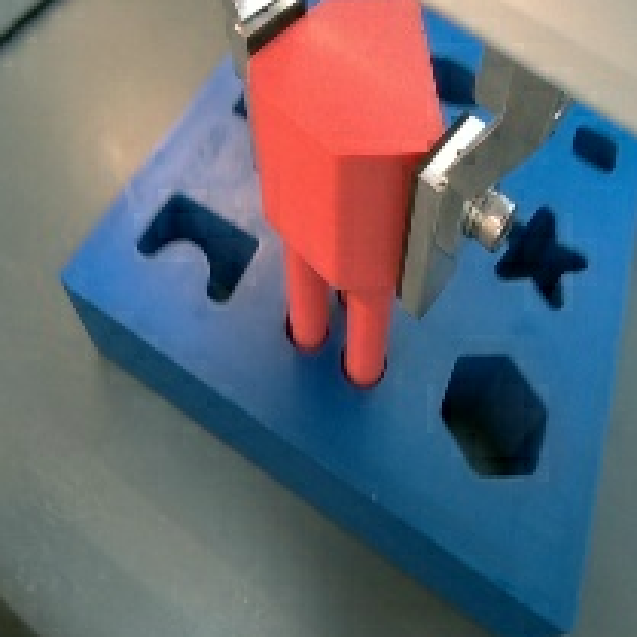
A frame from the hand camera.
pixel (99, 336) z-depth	232 millimetres.
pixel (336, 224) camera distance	126 millimetres.
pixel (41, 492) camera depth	221 millimetres.
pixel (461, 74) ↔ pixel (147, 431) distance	232 millimetres.
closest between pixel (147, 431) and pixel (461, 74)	Pixel (147, 431).
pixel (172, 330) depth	200 millimetres.
